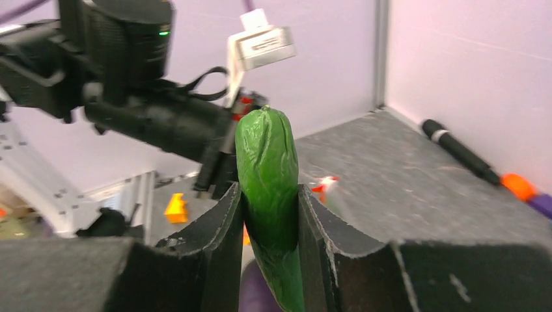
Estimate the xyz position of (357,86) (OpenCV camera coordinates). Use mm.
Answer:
(252, -215, 858)

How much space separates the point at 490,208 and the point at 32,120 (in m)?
0.986

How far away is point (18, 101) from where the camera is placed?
0.773 ft

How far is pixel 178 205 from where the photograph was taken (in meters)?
0.633

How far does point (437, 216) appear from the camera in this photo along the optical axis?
52.0 centimetres

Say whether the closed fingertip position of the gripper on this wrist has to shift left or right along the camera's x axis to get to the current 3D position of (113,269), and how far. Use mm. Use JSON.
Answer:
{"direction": "left", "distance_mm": 17}

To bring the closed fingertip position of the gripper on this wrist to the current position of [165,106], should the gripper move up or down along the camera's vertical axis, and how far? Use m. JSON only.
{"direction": "up", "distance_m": 0.058}

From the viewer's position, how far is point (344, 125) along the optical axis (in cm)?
81.2

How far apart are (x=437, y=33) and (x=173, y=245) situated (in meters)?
0.726

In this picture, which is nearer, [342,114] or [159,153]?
[159,153]

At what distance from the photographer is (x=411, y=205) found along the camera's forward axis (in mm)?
549

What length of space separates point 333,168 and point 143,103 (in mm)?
520

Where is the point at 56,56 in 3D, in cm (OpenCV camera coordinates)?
(-16.8, -7.8, 21.4)

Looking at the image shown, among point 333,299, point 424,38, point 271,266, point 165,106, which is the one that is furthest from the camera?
point 424,38

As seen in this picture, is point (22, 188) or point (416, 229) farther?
point (416, 229)

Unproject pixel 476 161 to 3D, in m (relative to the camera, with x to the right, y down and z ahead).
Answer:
(0.410, 0.009, 0.567)

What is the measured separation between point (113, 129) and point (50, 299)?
0.235 metres

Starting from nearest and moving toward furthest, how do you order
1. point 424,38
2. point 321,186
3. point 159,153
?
point 321,186 < point 424,38 < point 159,153

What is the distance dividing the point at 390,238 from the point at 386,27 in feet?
1.851

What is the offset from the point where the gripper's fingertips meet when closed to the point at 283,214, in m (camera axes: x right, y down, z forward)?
(0.005, 0.008, -0.027)

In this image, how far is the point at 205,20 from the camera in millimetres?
640

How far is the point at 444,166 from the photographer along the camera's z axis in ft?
2.015

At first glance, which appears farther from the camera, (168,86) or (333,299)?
(168,86)

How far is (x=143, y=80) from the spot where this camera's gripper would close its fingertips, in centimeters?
13.3

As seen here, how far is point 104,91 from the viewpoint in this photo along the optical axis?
21.3cm

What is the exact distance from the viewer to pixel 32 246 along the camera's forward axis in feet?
0.113

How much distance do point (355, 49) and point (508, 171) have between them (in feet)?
1.541
